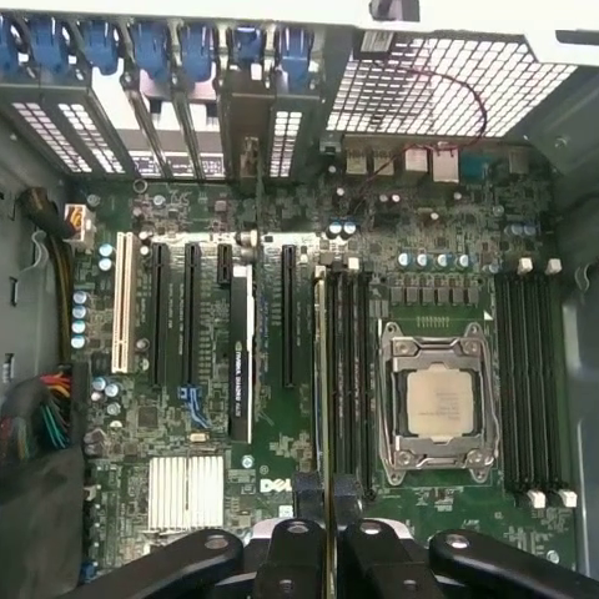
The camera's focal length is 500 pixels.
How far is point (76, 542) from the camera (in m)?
0.261
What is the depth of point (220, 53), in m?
0.207
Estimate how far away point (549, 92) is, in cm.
25.3
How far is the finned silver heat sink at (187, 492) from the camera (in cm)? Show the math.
Actual size ~ 4.4 cm
Edges: (149, 492), (224, 492)
Size in the image = 224 - 149 = 75 px
Distance = focal length * actual size / size in the image = 500 * 4.4 / 75 = 29.3 cm
